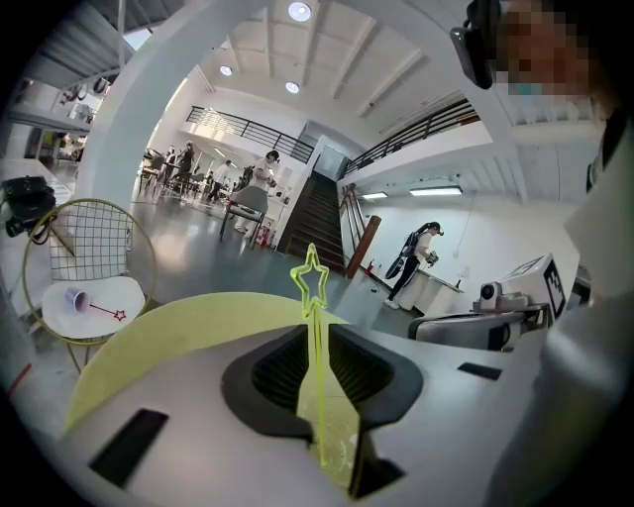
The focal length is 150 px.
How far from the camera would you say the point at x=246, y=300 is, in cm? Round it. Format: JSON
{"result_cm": 32}
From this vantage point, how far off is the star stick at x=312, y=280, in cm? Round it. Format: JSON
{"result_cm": 186}
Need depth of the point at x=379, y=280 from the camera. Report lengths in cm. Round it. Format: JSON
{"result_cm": 350}
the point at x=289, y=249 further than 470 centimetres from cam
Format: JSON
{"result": false}
